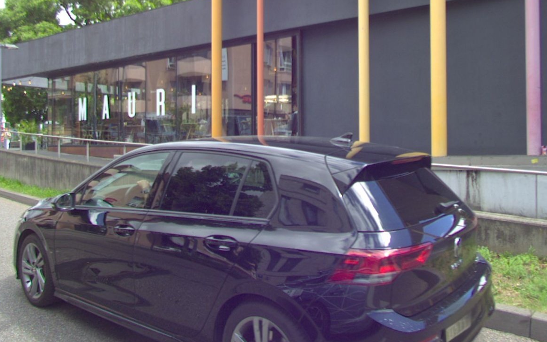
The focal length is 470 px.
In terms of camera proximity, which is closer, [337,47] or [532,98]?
[532,98]

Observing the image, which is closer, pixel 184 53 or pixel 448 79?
pixel 448 79

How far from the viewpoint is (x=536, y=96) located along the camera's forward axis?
27.4 feet

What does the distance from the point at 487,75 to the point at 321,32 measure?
13.3ft

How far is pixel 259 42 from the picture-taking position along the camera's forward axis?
1238cm

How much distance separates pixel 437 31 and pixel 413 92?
53.0 inches

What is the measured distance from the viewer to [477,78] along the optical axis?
31.0ft

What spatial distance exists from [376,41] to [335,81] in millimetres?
1346

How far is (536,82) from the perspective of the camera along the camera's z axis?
27.4ft

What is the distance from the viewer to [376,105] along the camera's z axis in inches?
421

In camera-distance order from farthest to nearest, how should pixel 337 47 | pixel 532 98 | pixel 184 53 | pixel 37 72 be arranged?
pixel 37 72
pixel 184 53
pixel 337 47
pixel 532 98

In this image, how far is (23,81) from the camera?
2197 centimetres

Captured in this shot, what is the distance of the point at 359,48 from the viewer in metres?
10.9

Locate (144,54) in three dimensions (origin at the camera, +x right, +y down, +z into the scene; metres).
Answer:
(-4.18, -3.65, 14.67)

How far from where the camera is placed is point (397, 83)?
1040 cm

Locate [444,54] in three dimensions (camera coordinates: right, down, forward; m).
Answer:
(3.19, -2.12, 8.74)

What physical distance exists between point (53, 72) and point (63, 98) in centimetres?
2552

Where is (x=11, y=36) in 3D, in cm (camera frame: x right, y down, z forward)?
(-2256, -1126, 3875)

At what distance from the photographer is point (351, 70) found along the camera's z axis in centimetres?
1107

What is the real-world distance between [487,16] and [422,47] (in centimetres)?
136

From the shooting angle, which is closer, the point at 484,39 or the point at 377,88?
the point at 484,39

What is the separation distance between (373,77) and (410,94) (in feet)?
3.03

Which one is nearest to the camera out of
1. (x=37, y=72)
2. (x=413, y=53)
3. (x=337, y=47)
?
(x=413, y=53)
